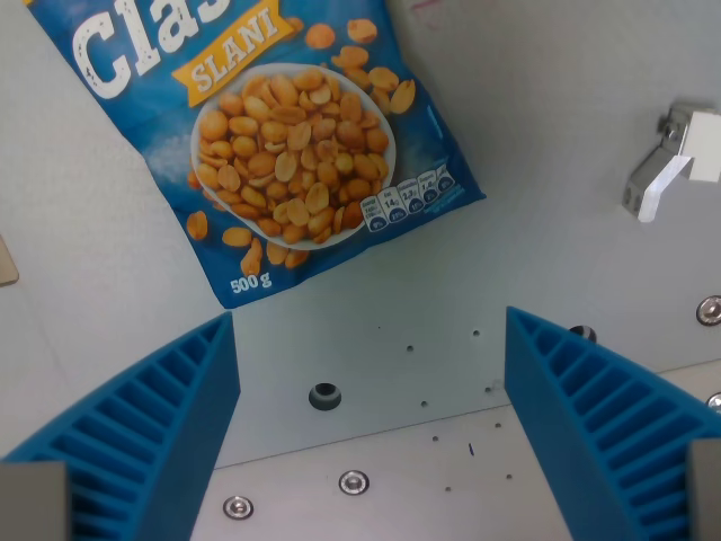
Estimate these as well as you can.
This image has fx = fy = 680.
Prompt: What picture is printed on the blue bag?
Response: It shows a white bowl full of peanuts, with more peanuts scattered around it.

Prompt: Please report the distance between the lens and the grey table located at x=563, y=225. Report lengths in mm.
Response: 340 mm

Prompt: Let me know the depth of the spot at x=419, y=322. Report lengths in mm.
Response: 361 mm

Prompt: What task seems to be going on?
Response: The gripper seems to be getting ready to pick up the bag of peanuts.

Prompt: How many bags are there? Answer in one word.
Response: One

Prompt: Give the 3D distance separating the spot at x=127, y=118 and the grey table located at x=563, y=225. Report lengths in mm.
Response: 209 mm

